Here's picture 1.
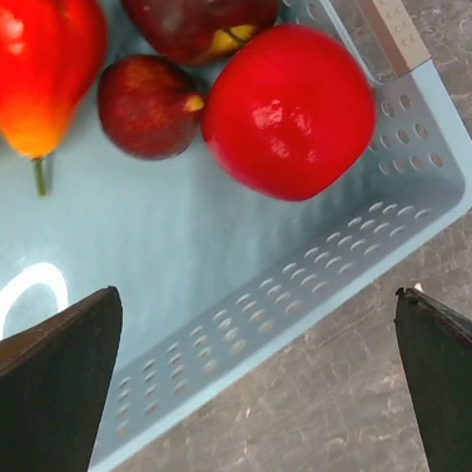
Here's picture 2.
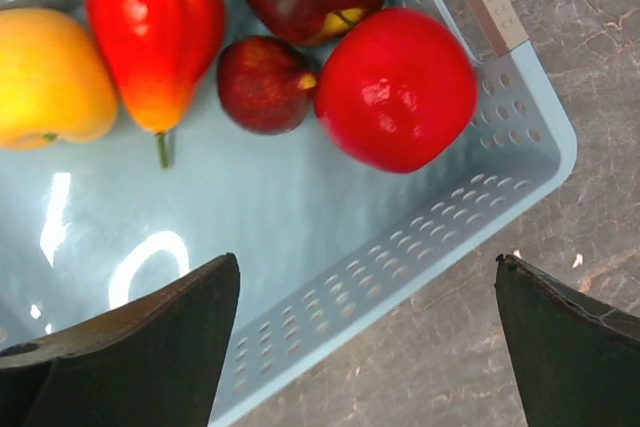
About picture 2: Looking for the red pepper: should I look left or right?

left

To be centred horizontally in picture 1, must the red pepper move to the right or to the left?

right

